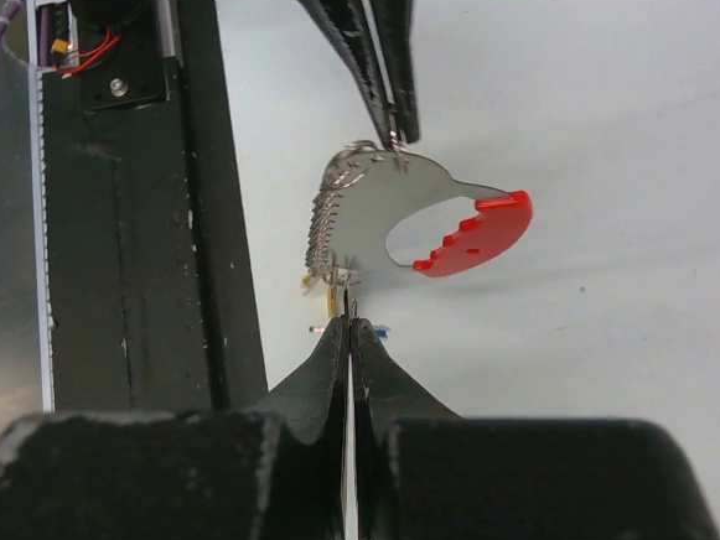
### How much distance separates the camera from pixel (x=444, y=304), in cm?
Approx. 36.9 cm

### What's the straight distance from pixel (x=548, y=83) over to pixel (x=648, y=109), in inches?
Approx. 3.3 in

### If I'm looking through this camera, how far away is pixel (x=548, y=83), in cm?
Approx. 40.5 cm

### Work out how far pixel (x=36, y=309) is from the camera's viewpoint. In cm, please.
Approx. 37.5 cm

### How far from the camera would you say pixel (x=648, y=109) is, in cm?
Approx. 39.7 cm

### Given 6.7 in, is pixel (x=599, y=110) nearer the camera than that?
No

